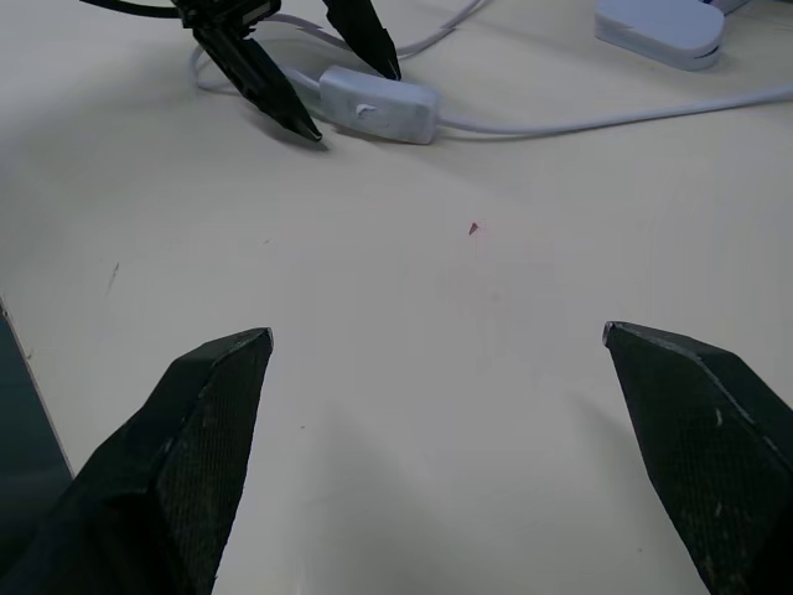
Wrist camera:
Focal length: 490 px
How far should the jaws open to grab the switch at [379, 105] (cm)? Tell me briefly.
The switch at [379, 105] has a width of 2.8 centimeters.
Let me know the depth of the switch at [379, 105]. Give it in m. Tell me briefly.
The switch at [379, 105] has a depth from the camera of 0.244 meters.
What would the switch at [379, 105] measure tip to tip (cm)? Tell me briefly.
Tip to tip, the switch at [379, 105] measures about 6.3 centimeters.
